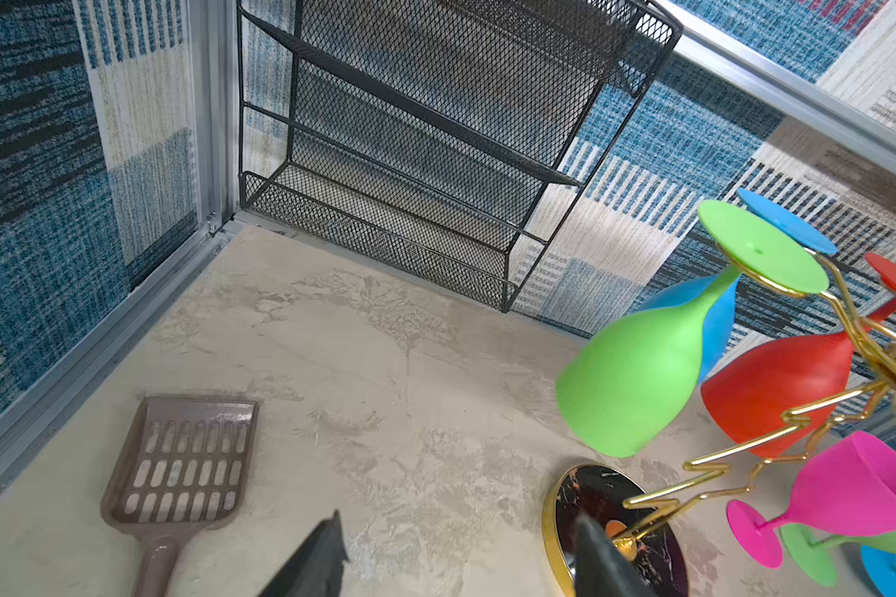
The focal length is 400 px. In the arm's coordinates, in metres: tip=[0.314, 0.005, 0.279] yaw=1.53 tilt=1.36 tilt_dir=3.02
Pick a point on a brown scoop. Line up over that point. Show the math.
Brown scoop: at (176, 486)
Spot straight below the gripper: below the picture
Gap right in the picture ≈ -0.133 m
Gap up in the picture ≈ 0.119 m
Picture right, in the arm's axes = (cos(yaw), sin(yaw)) = (cos(1.53), sin(1.53)) = (0.041, 0.999)
Picture up, in the arm's axes = (-sin(yaw), cos(yaw)) = (-0.999, 0.041)
Move = gap right * picture right + gap up * picture up = -0.133 * (0.041, 0.999) + 0.119 * (-0.999, 0.041) = (-0.124, -0.128) m
New position = tip + move = (0.314, 0.005) + (-0.124, -0.128) = (0.190, -0.123) m
Length of the move = sqrt((-0.124)^2 + (-0.128)^2) = 0.178 m
Lined up before moving (within 0.02 m)? 0.178 >= 0.02, so no
